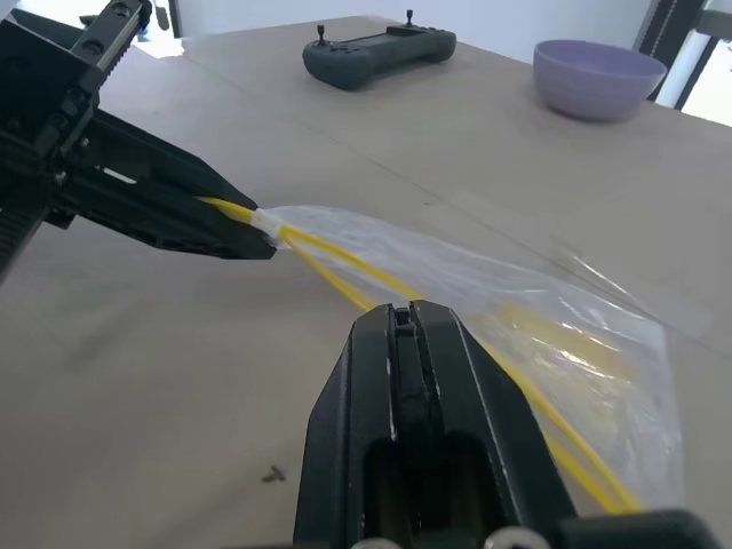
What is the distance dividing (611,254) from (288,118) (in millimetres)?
277

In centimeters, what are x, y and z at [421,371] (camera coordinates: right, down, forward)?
(0.9, 1.5, 7.2)

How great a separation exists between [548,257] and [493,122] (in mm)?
208

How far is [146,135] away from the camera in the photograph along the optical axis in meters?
0.161

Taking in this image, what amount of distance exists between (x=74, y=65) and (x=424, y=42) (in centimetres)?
48.5

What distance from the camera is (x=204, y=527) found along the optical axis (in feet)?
0.481

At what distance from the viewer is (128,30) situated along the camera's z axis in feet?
0.466

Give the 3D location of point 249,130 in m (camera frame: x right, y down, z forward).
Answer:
(-0.092, -0.117, 0.366)

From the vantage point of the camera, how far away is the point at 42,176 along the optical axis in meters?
0.137

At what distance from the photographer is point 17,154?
0.426 feet

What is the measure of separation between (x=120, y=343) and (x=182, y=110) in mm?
261

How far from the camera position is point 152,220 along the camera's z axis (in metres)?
0.167

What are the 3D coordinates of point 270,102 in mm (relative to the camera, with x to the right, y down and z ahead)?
(-85, -159, 415)

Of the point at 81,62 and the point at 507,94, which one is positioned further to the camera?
the point at 507,94

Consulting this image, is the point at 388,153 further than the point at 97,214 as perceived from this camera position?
Yes

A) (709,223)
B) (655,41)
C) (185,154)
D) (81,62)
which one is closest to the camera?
(81,62)

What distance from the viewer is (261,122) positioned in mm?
380

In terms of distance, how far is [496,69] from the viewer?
58.5cm

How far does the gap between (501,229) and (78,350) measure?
24.8cm

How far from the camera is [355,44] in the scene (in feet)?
1.597

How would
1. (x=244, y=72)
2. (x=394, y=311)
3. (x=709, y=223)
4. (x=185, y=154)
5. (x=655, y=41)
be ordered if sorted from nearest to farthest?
(x=394, y=311)
(x=185, y=154)
(x=709, y=223)
(x=244, y=72)
(x=655, y=41)

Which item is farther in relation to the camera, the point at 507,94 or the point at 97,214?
the point at 507,94

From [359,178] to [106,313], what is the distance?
7.42 inches
